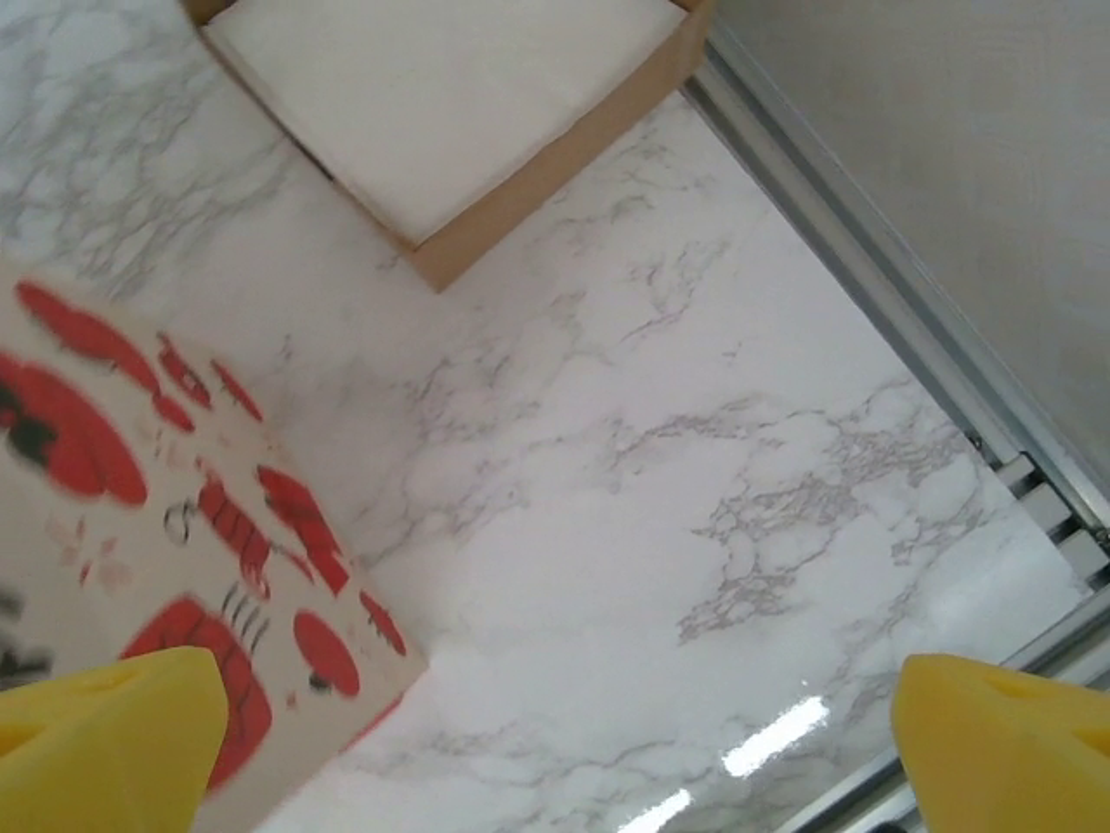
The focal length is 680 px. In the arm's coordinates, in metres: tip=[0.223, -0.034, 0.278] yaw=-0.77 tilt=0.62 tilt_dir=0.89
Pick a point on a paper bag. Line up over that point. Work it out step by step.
Paper bag: at (163, 524)
Where the gripper would land: (593, 587)
Gap right in the image ~ -0.127 m
Gap up in the image ~ 0.026 m
Image right, in the arm's axes = (cos(yaw), sin(yaw)) = (cos(-0.77), sin(-0.77)) = (0.718, -0.696)
Image up, in the arm's axes = (-sin(yaw), cos(yaw)) = (0.696, 0.718)
Move = gap right * image right + gap up * image up = -0.127 * (0.718, -0.696) + 0.026 * (0.696, 0.718) = (-0.073, 0.107) m
Goal = tip + move = (0.223, -0.034) + (-0.073, 0.107) = (0.150, 0.073) m
Distance to move = sqrt((-0.073)**2 + 0.107**2) = 0.130 m
Lined up before moving (within 0.02 m)? 0.130 >= 0.02, so no
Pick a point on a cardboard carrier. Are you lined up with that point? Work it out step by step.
Cardboard carrier: at (453, 250)
Where the gripper would land: (593, 587)
Gap right in the image ~ -0.069 m
Gap up in the image ~ 0.172 m
Image right, in the arm's axes = (cos(yaw), sin(yaw)) = (cos(-0.77), sin(-0.77)) = (0.718, -0.696)
Image up, in the arm's axes = (-sin(yaw), cos(yaw)) = (0.696, 0.718)
Move = gap right * image right + gap up * image up = -0.069 * (0.718, -0.696) + 0.172 * (0.696, 0.718) = (0.070, 0.172) m
Goal = tip + move = (0.223, -0.034) + (0.070, 0.172) = (0.293, 0.138) m
Distance to move = sqrt(0.070**2 + 0.172**2) = 0.186 m
Lined up (within 0.02 m)? 0.186 >= 0.02, so no
